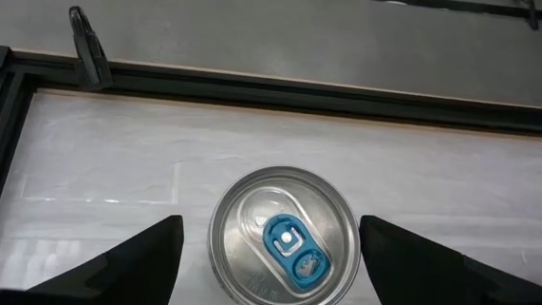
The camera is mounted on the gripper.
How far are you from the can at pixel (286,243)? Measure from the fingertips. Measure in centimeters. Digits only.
1.1

